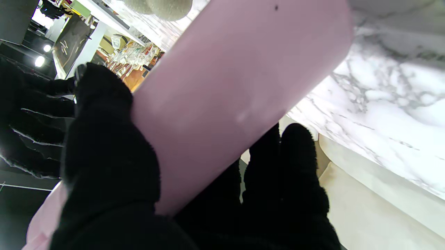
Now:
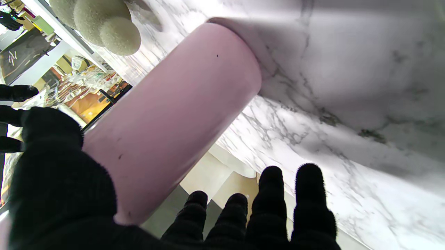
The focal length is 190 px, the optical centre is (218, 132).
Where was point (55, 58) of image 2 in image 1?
[97, 41]
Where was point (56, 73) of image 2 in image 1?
[102, 55]
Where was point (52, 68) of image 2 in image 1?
[97, 51]
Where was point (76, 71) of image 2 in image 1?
[117, 50]
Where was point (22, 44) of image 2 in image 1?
[68, 33]
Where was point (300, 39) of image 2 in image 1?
out of view
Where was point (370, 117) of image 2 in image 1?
out of view
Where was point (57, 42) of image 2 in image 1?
[96, 24]
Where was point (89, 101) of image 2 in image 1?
[134, 78]
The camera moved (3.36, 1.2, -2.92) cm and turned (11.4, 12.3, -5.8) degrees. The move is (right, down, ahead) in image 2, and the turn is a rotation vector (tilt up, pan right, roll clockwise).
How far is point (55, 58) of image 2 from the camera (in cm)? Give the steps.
In image 1: (97, 41)
Lens distortion: small
With the camera's turn undone = (97, 41) rotated by (-11.4, -12.3, 5.8) degrees = (54, 59)
Disparity in x = 54 − 55 = -1 px, too small to triangulate
Estimated depth ≈ 234.0 cm
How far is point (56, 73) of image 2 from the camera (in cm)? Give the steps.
In image 1: (102, 55)
Lens distortion: small
With the camera's turn undone = (102, 55) rotated by (-11.4, -12.3, 5.8) degrees = (56, 73)
Disparity in x = 56 − 56 = 0 px, too small to triangulate
Estimated depth ≈ 220.3 cm
